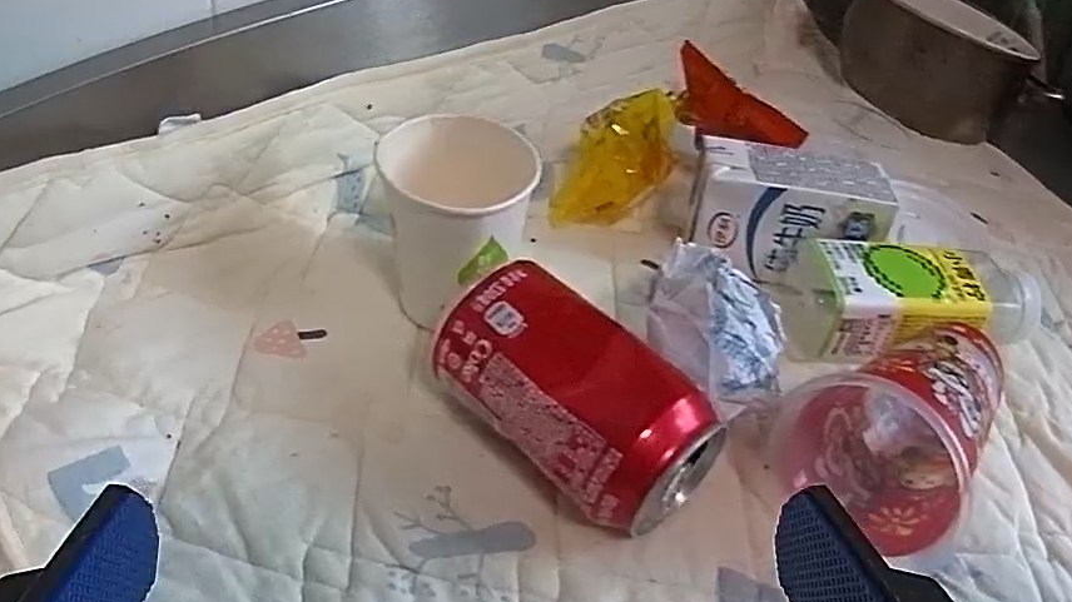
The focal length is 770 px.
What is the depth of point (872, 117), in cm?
56.3
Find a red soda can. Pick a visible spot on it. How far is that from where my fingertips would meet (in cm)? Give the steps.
Where the fingertips would meet: pixel (465, 477), depth ≈ 13.1 cm
Red soda can: pixel (560, 378), depth ≈ 27.6 cm
Ahead = object depth - fingertip depth = 27.6 - 13.1 = 14.5 cm
Right of the fingertips ≈ 3.4 cm
Down from the fingertips ≈ 0.2 cm
Distance = sqrt(ahead^2 + right^2 + down^2) = sqrt(14.5^2 + 3.4^2 + 0.2^2) = 14.9 cm
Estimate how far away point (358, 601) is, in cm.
26.4
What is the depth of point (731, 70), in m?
0.60
